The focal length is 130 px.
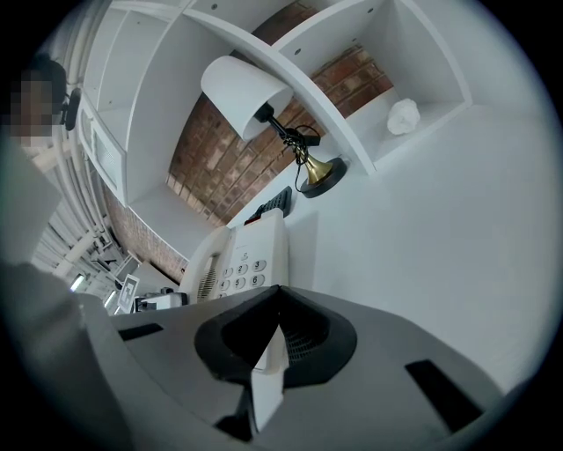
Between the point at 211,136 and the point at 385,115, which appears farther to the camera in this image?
the point at 211,136

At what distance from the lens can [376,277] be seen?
10.6 cm

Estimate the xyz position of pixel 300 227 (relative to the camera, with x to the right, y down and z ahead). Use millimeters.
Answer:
(38, 10, 266)

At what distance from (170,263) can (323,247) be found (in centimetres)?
206.0

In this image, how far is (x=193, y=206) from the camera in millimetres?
736

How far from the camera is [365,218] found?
15.9cm

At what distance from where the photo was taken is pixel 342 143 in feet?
0.748

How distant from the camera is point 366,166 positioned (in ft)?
0.619

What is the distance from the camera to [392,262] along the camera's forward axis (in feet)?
0.334

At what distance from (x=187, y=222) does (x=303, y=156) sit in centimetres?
62.6

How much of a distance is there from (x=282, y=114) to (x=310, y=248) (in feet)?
1.518

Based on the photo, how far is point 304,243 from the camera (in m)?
0.223

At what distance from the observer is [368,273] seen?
11.4cm

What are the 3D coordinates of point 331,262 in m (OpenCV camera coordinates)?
(0.062, 0.050, 0.157)

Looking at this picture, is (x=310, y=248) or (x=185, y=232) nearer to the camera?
(x=310, y=248)

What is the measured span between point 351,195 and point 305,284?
0.162 metres

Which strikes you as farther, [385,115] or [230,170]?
[230,170]
